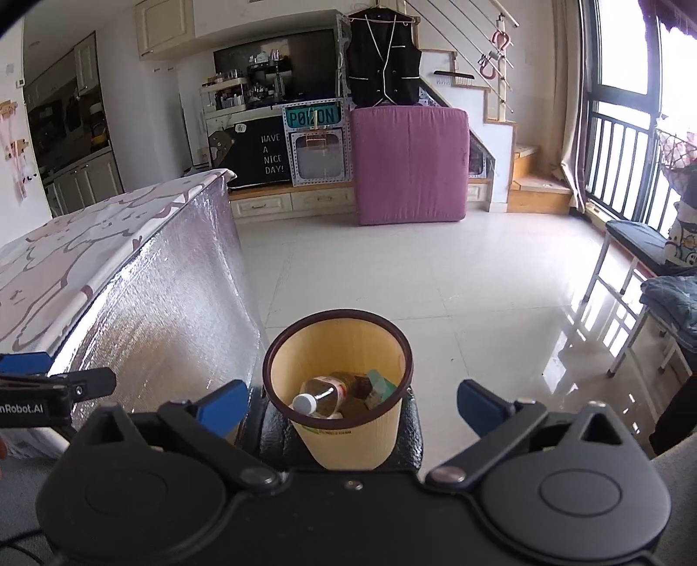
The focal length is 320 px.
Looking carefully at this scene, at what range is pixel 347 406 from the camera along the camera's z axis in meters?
0.59

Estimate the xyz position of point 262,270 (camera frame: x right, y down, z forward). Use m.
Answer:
(-0.529, -0.180, 1.764)

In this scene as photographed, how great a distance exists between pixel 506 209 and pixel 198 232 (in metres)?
2.25

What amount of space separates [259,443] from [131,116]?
2.46 metres

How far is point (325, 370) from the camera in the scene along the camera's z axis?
2.248ft

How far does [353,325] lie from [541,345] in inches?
37.54

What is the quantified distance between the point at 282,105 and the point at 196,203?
1.67 meters

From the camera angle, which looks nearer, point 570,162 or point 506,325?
point 506,325

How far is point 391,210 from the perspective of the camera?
2009 mm

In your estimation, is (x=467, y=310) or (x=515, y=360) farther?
(x=467, y=310)

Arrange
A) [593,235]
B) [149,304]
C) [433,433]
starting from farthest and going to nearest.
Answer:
[593,235] → [433,433] → [149,304]

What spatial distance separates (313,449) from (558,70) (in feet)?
9.88

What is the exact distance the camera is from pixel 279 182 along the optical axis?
2.19m

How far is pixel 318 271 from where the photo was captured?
1.71 meters

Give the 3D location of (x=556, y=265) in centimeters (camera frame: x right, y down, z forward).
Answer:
(116.2, -21.3, 162.8)

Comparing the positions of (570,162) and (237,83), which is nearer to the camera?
(237,83)

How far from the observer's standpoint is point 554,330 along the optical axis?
4.054 feet

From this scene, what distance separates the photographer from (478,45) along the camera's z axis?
1.50 m

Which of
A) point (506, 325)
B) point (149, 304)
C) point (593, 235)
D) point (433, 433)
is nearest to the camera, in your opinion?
point (149, 304)

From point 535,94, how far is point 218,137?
8.279 feet

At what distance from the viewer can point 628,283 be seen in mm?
1309

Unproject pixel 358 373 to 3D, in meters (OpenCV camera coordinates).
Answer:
(0.003, 0.155, 0.701)

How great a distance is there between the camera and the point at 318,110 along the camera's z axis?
1809mm
